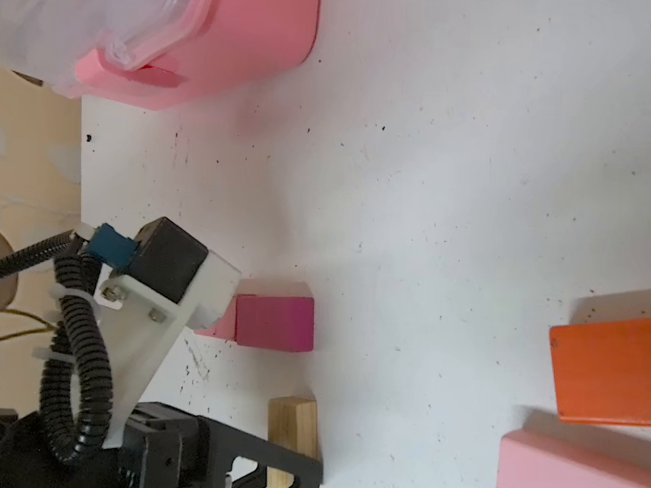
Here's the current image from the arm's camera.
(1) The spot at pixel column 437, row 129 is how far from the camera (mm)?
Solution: 213
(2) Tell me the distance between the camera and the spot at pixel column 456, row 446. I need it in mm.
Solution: 187
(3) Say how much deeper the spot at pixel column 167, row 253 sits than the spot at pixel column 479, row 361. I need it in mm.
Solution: 45
